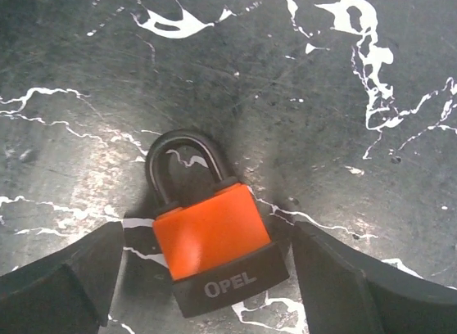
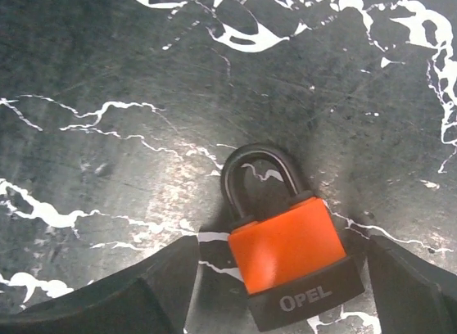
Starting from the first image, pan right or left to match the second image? Left.
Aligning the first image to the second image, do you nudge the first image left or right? Right.
